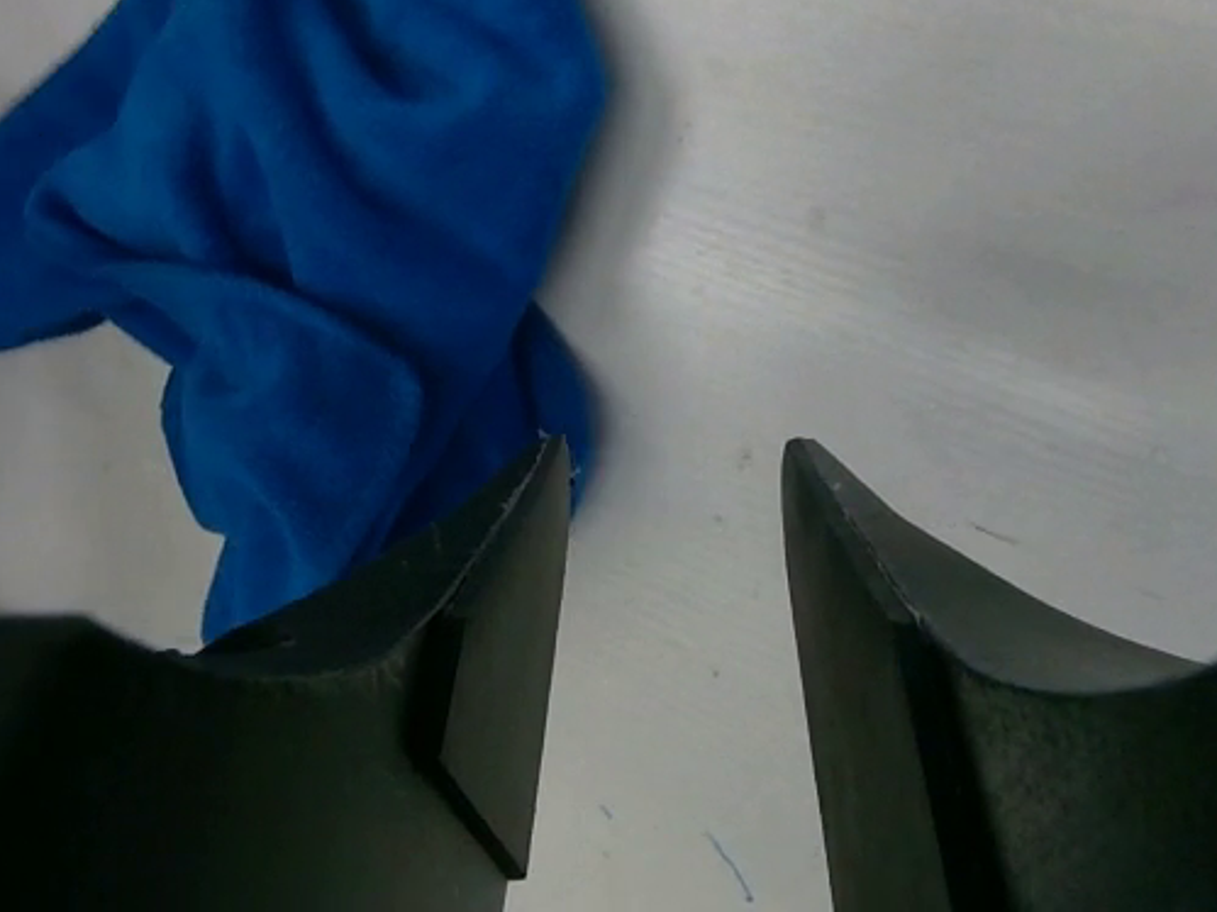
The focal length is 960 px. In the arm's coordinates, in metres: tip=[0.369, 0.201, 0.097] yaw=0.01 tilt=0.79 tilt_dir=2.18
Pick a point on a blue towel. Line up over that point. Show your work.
Blue towel: at (298, 169)
Spot straight below the gripper: (859, 339)
Error right in the picture ≈ -0.117 m
Error up in the picture ≈ 0.038 m
Picture right, in the arm's axes = (cos(yaw), sin(yaw)) = (cos(0.01), sin(0.01)) = (1.000, 0.010)
Picture up, in the arm's axes = (-sin(yaw), cos(yaw)) = (-0.010, 1.000)
Move = error right · picture right + error up · picture up = -0.117 · (1.000, 0.010) + 0.038 · (-0.010, 1.000) = (-0.117, 0.037) m
New position = tip + move = (0.369, 0.201) + (-0.117, 0.037) = (0.252, 0.238) m
Distance to move = √((-0.117)² + 0.037²) = 0.123 m
Lined up before moving (within 0.02 m)? 0.123 ≥ 0.02, so no
